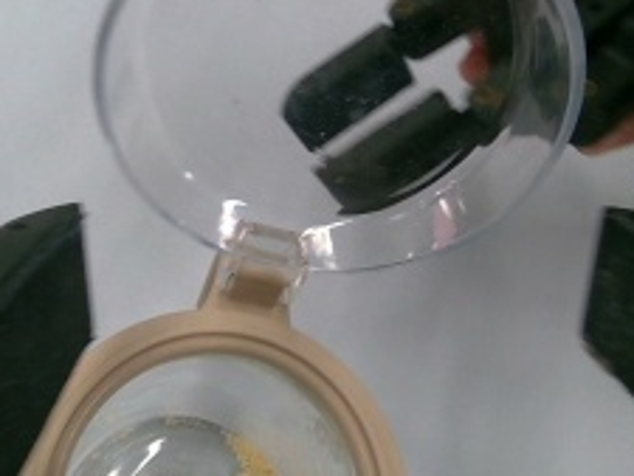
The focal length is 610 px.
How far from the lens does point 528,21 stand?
0.097 m

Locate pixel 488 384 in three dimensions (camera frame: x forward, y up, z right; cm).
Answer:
(25.6, -6.0, 7.0)

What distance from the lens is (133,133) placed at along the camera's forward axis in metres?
0.106

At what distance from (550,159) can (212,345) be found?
0.078 m

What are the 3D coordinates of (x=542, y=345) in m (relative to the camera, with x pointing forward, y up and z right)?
(0.273, -0.047, 0.097)

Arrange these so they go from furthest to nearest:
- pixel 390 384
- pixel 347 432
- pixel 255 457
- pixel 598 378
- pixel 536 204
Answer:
pixel 536 204 > pixel 598 378 > pixel 390 384 > pixel 255 457 > pixel 347 432

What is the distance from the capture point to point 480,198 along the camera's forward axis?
12.1 cm

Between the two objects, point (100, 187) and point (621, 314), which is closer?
point (621, 314)

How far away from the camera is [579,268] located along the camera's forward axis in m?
0.301

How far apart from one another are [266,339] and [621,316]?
0.073m

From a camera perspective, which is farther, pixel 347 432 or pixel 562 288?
pixel 562 288

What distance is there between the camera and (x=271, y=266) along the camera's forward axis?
5.40 inches

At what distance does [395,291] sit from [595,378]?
0.095 metres

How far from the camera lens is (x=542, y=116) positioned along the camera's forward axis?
4.17 inches

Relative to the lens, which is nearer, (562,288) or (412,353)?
(412,353)

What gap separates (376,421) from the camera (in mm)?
136

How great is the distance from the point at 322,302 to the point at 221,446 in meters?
0.070

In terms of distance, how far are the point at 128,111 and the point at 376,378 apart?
0.168 metres

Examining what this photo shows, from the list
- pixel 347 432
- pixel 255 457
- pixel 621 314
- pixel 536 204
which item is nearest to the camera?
pixel 621 314

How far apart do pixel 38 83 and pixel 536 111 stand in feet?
0.754

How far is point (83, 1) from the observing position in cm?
29.4

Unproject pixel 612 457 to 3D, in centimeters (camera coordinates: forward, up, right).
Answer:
(25.7, -8.9, 12.0)

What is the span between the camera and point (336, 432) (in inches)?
5.36
